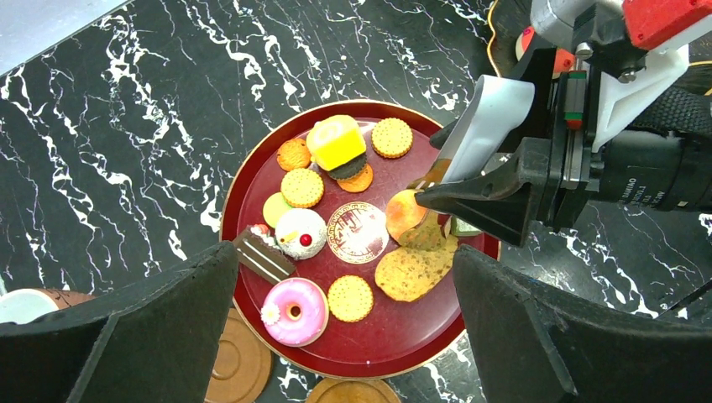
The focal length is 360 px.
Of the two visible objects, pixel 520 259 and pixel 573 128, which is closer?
pixel 573 128

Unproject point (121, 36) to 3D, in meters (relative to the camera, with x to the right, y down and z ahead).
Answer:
(-0.318, -0.235, 0.500)

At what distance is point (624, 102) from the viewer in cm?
15.7

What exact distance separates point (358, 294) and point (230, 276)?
259 millimetres

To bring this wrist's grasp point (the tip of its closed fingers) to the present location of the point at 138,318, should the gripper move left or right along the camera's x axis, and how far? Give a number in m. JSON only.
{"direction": "left", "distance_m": 0.044}

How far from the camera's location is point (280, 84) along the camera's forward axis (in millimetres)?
464

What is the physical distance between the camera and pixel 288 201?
15.95 inches

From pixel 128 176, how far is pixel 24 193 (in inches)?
5.50

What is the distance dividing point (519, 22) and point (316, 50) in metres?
0.248

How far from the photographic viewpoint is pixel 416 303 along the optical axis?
1.273 feet

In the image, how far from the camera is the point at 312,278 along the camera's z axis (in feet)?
1.321

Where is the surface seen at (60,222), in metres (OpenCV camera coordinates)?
(-0.360, 0.022, 0.446)

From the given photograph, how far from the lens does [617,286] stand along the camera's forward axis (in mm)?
380

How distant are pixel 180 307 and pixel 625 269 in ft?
1.461

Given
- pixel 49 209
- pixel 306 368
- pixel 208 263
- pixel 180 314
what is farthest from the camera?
pixel 49 209

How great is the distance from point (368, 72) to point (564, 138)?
33.1 centimetres

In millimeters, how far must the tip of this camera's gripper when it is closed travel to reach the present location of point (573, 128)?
119

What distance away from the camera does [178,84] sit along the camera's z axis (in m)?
0.475

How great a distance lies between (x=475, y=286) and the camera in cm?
12.3

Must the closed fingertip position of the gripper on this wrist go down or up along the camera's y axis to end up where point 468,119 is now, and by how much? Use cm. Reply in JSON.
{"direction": "up", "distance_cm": 6.6}

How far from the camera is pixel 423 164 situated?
0.421 meters

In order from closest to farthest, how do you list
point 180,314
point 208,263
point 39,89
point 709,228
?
point 180,314, point 208,263, point 709,228, point 39,89

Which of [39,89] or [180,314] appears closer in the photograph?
[180,314]

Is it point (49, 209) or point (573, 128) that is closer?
point (573, 128)

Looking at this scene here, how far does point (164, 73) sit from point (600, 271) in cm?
58.0

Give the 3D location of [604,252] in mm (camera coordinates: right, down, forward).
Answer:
(276, 51, 388)

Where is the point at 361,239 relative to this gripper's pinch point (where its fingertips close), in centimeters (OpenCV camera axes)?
(1.6, 2.1, 25.8)
